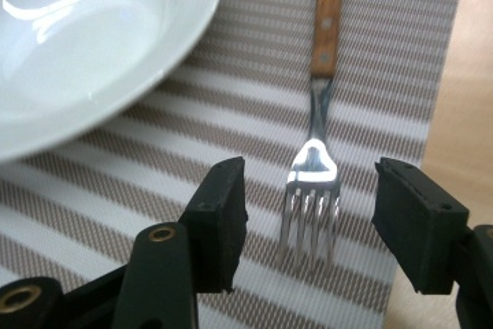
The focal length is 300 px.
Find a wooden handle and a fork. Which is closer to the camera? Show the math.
Wooden handle: pixel (327, 18), depth ~ 17.4 cm
Fork: pixel (312, 181), depth ~ 13.7 cm
Compare the depths: 13.7 < 17.4
Closer: fork
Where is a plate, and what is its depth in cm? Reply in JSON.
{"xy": [86, 51], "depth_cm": 19.2}
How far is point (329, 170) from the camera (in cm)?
13.8
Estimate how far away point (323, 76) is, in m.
0.160
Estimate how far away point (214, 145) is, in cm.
15.3
